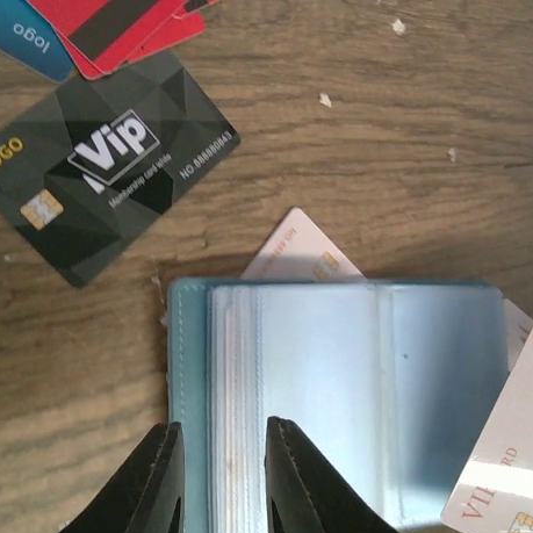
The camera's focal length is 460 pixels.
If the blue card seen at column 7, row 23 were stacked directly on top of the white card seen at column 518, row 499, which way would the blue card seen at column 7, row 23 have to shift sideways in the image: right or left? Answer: right
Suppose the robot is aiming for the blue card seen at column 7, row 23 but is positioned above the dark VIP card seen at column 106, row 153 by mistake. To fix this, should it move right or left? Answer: left
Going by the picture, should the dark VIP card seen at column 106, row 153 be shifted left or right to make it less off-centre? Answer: right
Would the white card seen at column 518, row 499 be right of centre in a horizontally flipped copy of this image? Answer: no
